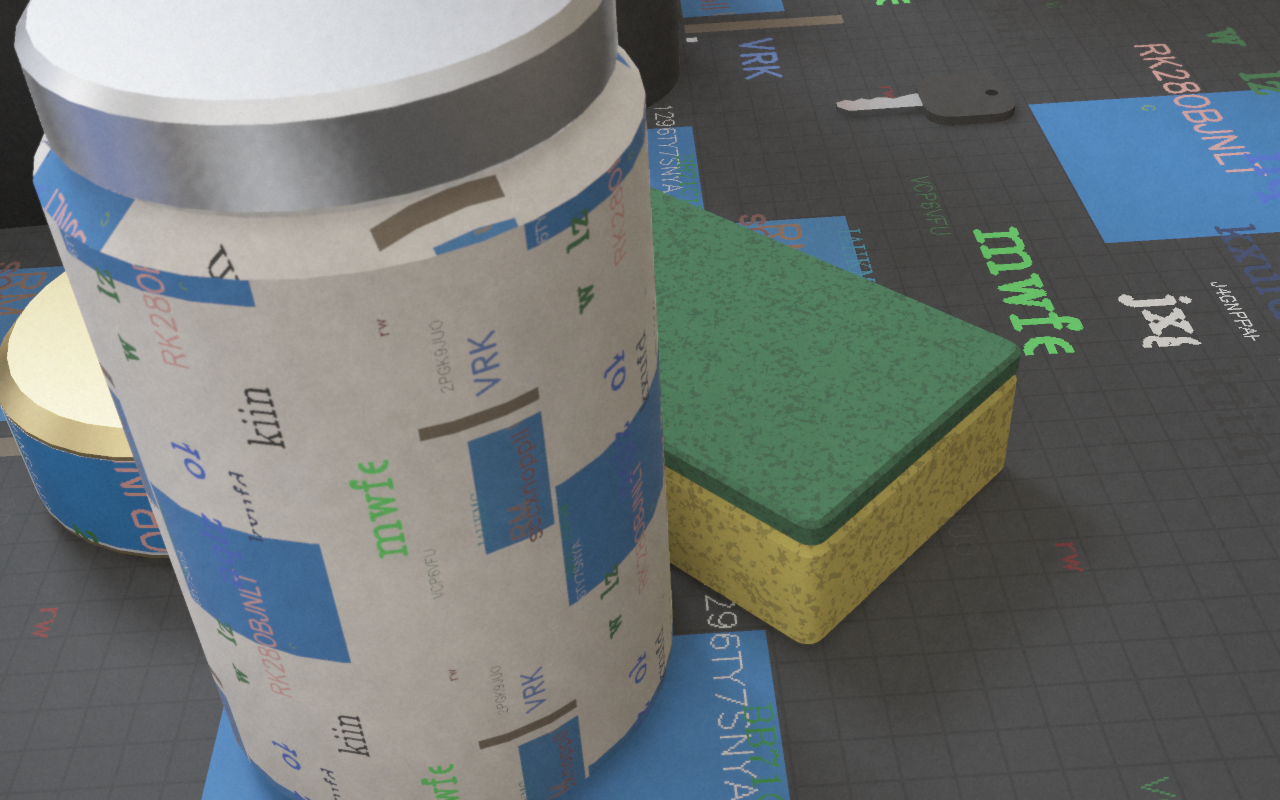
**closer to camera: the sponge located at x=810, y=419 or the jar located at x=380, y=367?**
jar

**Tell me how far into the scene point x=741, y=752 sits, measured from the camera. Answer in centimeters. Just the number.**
24.5

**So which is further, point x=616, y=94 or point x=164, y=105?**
point x=616, y=94

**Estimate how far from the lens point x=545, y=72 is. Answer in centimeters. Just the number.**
16.6

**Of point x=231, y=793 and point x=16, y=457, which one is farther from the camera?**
point x=16, y=457

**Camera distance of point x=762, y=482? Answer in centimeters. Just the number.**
25.1

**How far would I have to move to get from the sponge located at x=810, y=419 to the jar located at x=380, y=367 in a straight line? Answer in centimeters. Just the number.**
11.3

